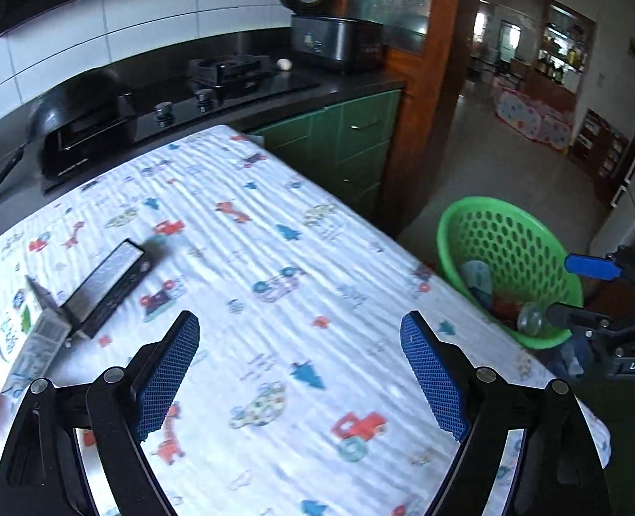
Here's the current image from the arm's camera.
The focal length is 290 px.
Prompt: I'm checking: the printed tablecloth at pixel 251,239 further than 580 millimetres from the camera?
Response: Nope

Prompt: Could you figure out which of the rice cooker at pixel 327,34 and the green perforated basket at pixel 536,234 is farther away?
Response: The rice cooker is farther.

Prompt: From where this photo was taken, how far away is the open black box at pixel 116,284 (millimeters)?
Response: It's about 231 millimetres away.

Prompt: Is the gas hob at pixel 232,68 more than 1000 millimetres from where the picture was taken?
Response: Nope

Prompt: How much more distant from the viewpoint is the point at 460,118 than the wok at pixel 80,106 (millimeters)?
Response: Around 2307 millimetres, I think.

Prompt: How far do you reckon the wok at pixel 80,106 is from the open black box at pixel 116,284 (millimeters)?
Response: 523 millimetres

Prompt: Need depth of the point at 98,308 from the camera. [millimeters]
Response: Roughly 214 millimetres.

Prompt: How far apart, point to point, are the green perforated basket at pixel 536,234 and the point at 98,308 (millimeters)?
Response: Close to 622 millimetres.

